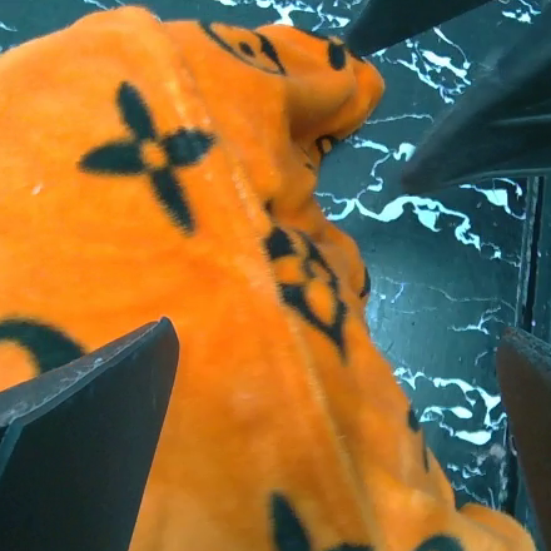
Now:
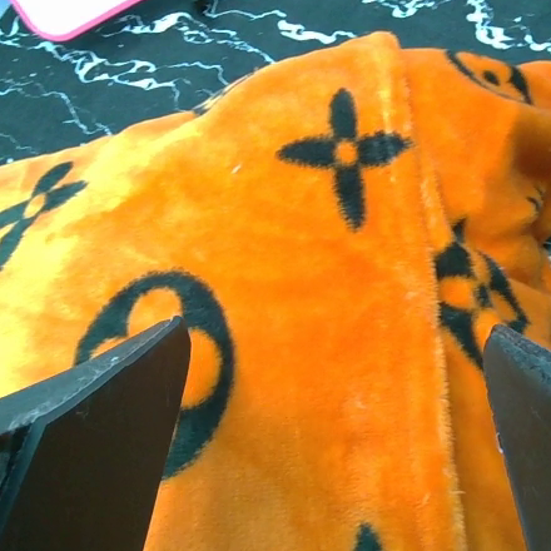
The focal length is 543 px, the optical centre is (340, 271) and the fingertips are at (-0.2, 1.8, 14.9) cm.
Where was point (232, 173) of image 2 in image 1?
[33, 195]
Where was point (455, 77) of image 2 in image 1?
[223, 56]
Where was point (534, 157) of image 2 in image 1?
[298, 124]
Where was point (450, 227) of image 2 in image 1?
[265, 212]
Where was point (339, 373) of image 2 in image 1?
[218, 374]
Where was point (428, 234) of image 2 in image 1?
[253, 224]
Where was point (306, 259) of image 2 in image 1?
[153, 275]
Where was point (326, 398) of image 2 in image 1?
[212, 400]
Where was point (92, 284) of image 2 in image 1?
out of view
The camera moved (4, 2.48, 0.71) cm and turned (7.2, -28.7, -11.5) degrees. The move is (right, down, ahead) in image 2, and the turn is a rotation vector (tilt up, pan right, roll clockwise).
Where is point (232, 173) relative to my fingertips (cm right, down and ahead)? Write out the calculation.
Same point in image 1: (33, 195)
Lens distortion: small
With the camera's turn undone = (33, 195) rotated by (-7.2, 28.7, 11.5) degrees = (344, 244)
Shift in x = 344 − 232 = 112 px
Pixels from centre = 344 − 340 = 4 px
Depth = (focal length × move right − pixels from centre × move ahead) ÷ shift = (543 × 4 − 4 × 0.71) ÷ 112 = (2172 − 2.84) ÷ 112 = 2169.16 ÷ 112 = 19.4 cm
Right of the camera = (x − centre x) × depth ÷ focal length = (232 − 340) × 19.4 ÷ 543 = -3.9 cm
Down from the camera = (y − centre y) × depth ÷ focal length = (173 − 271) × 19.4 ÷ 543 = -3.5 cm
From the fingertips = (right, down, depth) − fingertips = (-3.9, -3.5, 19.4) − (-0.2, 1.8, 14.9) = (-3.7, -5.3, 4.5) cm
Between the fingers? no
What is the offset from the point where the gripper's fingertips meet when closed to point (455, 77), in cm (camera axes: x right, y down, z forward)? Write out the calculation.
Same point in image 1: (223, 56)
Lens distortion: small
With the camera's turn undone = (223, 56) rotated by (-7.2, 28.7, 11.5) degrees = (538, 135)
Shift in x = 538 − 455 = 83 px
Pixels from centre = 538 − 340 = 198 px
Depth = (focal length × move right − pixels from centre × move ahead) ÷ shift = (543 × 4 − 198 × 0.71) ÷ 83 = (2172 − 140.58) ÷ 83 = 2031.42 ÷ 83 = 24.5 cm
Right of the camera = (x − centre x) × depth ÷ focal length = (455 − 340) × 24.5 ÷ 543 = 5.2 cm
Down from the camera = (y − centre y) × depth ÷ focal length = (77 − 271) × 24.5 ÷ 543 = -8.8 cm
From the fingertips = (right, down, depth) − fingertips = (5.2, -8.8, 24.5) − (-0.2, 1.8, 14.9) = (5.4, -10.6, 9.6) cm
Between the fingers? no
